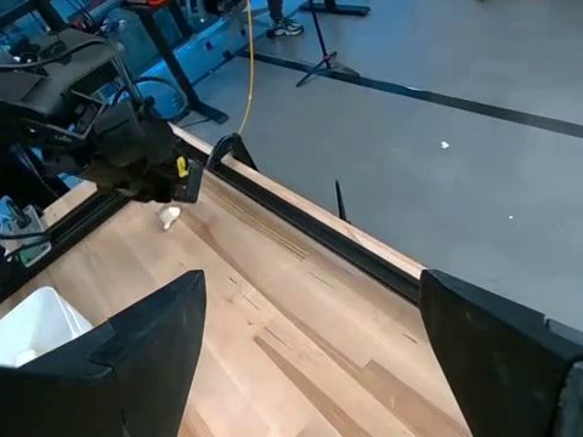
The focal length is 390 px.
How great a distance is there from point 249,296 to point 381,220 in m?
1.199

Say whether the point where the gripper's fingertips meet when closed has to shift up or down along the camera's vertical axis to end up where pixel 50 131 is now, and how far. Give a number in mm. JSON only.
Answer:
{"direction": "up", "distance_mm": 110}

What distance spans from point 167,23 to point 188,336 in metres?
3.621

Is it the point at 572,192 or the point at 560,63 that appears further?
the point at 560,63

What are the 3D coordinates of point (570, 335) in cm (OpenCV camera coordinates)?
(4.9, 2.1, 6.9)

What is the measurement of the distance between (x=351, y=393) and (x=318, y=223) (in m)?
0.212

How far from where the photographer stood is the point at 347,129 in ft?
6.843

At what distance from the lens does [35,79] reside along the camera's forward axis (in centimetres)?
42.5

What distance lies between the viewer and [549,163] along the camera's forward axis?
59.86 inches

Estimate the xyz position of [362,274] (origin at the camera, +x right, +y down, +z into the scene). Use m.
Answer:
(0.081, 0.064, 0.452)

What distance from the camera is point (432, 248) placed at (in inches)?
56.66

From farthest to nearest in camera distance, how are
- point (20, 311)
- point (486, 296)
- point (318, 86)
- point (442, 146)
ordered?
1. point (318, 86)
2. point (442, 146)
3. point (20, 311)
4. point (486, 296)

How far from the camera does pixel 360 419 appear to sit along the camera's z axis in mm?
352

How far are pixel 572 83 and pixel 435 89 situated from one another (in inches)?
23.21

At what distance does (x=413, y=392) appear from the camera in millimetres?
352

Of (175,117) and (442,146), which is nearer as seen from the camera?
(442,146)

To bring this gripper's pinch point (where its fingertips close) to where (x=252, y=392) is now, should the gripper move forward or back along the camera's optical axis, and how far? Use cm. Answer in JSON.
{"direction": "forward", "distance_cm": 29.2}

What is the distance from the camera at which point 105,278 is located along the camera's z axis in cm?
59.7

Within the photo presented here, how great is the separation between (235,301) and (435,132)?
1.628m

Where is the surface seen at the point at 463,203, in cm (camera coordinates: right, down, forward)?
(66.4, -5.9, 153.4)

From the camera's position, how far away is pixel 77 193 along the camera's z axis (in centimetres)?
79.3

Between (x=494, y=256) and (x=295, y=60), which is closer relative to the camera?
(x=494, y=256)

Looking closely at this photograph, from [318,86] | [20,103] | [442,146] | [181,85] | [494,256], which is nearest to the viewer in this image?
[20,103]

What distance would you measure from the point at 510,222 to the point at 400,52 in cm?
144.5

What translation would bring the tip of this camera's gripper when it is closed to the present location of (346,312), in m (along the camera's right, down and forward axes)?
(0.051, 0.083, 0.317)

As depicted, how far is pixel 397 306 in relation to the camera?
1.349ft

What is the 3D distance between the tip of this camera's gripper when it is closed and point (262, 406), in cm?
32.8
